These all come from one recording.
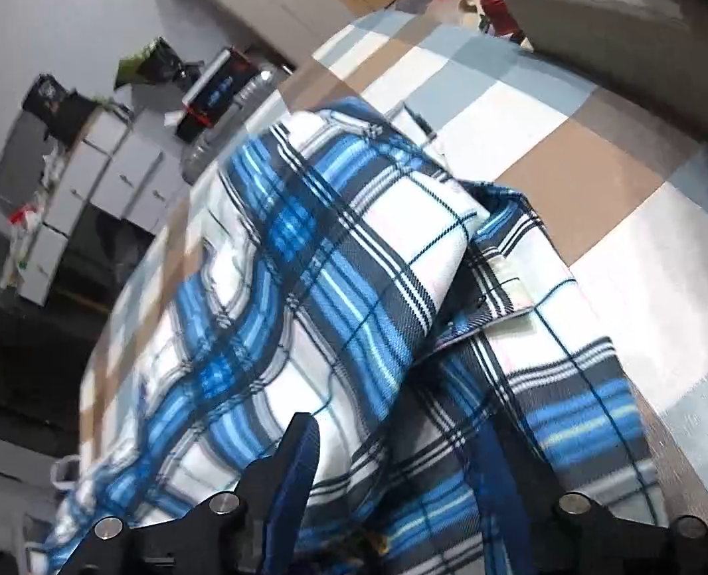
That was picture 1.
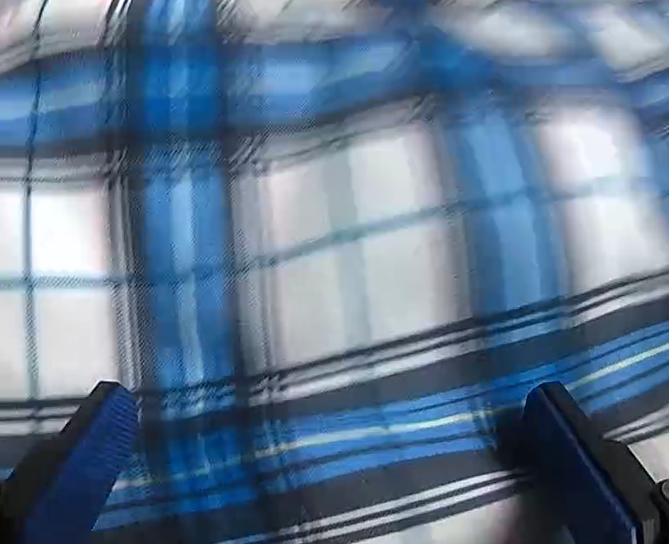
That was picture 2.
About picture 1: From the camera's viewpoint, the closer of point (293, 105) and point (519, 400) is point (519, 400).
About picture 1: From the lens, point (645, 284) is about twelve centimetres away.
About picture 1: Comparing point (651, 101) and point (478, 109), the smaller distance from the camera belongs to point (651, 101).
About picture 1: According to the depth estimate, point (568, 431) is eleven centimetres from the camera.
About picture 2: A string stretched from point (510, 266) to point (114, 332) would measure ten centimetres.
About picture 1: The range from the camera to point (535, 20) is eighteen centimetres.
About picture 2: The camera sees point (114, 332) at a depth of twelve centimetres.
